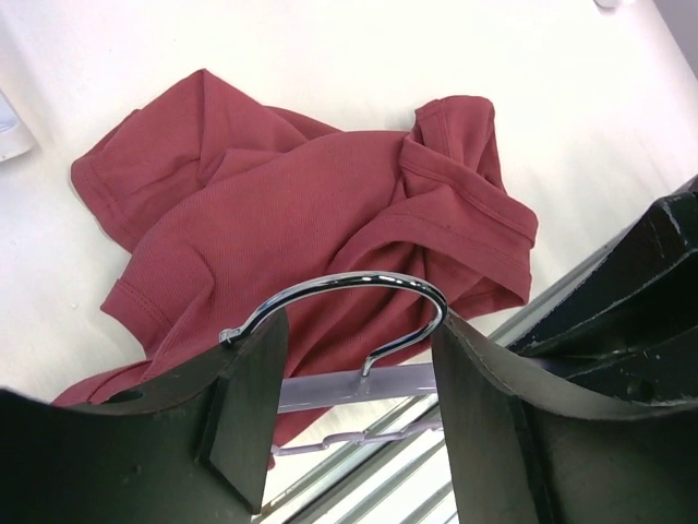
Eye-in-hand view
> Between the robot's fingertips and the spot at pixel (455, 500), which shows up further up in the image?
the robot's fingertips
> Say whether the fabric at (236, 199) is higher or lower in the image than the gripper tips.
higher
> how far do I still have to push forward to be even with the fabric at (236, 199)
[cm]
approx. 12.2 cm
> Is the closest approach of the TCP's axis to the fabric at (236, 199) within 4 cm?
no
